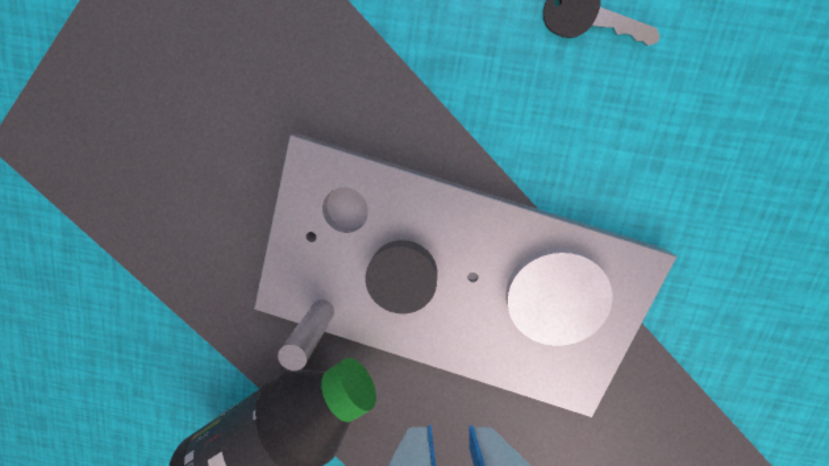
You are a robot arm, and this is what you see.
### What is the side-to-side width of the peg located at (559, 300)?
5 cm

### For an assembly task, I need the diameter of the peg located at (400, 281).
4 cm

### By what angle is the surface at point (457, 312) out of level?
0°

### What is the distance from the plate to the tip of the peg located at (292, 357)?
5 cm

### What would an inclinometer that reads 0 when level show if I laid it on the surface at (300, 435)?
31°

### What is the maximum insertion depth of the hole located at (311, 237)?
1 cm

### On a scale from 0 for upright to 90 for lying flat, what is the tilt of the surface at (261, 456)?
77°

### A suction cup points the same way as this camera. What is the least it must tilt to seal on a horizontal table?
17°

